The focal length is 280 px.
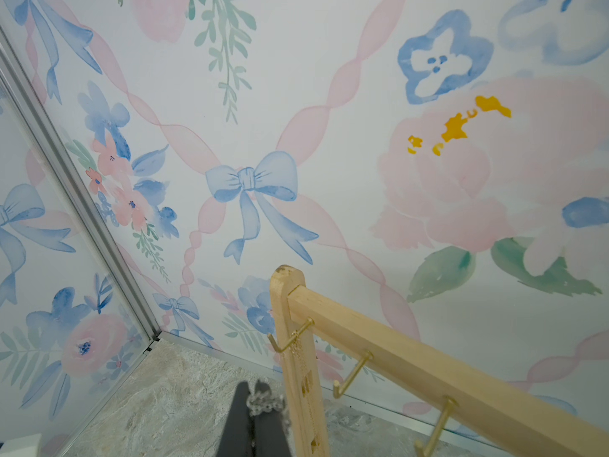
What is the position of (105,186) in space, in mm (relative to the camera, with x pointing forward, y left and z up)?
(486, 381, 75)

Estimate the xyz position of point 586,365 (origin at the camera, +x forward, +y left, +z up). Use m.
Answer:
(0.344, -0.285, -0.133)

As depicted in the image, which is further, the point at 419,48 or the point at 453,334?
the point at 453,334

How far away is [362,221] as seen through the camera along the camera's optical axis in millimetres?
350

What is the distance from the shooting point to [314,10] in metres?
0.265

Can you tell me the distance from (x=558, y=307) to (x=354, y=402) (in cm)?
30.9

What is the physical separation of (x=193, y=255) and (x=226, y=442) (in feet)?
1.530

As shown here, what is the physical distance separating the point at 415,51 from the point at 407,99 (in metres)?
0.035

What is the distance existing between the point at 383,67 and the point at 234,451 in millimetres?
289

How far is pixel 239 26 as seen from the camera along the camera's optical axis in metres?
0.288

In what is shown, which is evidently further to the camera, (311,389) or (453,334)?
(453,334)

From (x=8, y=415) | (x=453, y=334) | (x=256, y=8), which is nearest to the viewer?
(x=256, y=8)

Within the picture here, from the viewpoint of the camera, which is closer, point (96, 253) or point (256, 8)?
point (256, 8)

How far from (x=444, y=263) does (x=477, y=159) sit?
10.9cm

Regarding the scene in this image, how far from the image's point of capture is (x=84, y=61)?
0.366 meters

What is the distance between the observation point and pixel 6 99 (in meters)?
0.406

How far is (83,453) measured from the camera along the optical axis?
17.40 inches

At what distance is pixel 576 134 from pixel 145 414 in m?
0.694

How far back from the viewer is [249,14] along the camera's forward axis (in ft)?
0.921

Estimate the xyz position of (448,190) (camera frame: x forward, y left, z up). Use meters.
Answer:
(0.304, -0.135, 0.034)

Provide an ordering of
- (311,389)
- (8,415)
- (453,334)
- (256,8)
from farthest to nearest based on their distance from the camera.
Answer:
(8,415)
(453,334)
(256,8)
(311,389)

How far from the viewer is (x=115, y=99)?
14.95 inches

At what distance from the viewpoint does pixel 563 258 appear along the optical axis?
0.301m
